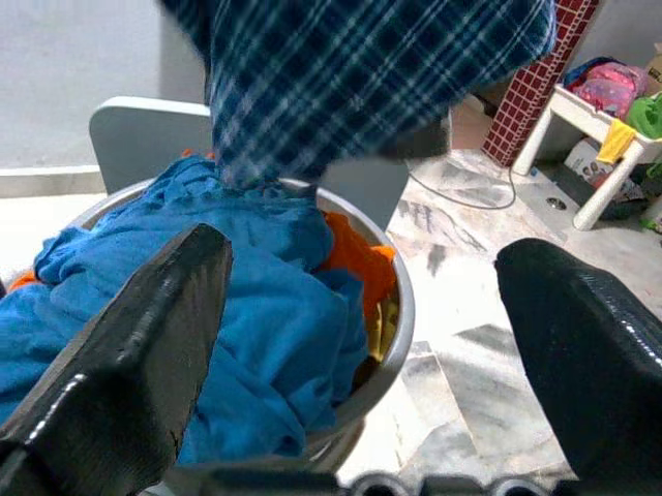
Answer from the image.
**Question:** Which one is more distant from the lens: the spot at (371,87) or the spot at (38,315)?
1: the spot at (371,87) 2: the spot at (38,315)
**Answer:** 2

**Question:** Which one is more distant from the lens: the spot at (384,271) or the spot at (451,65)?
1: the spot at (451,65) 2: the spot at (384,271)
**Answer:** 2

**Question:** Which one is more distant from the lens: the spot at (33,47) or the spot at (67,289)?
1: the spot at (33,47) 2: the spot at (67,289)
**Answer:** 1

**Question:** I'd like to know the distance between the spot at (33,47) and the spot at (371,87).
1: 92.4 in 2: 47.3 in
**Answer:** 2

